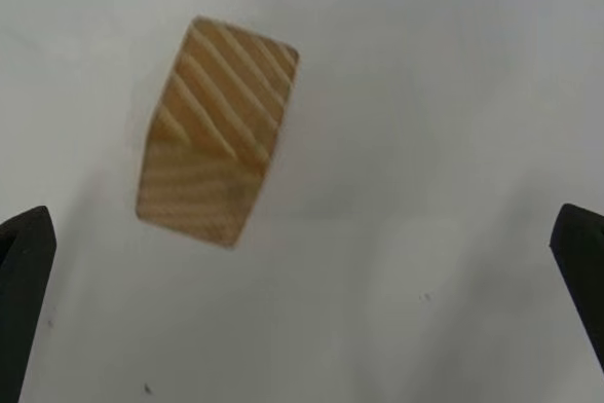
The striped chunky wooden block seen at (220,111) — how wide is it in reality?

The physical width of the striped chunky wooden block seen at (220,111) comes out to 2.5 centimetres.

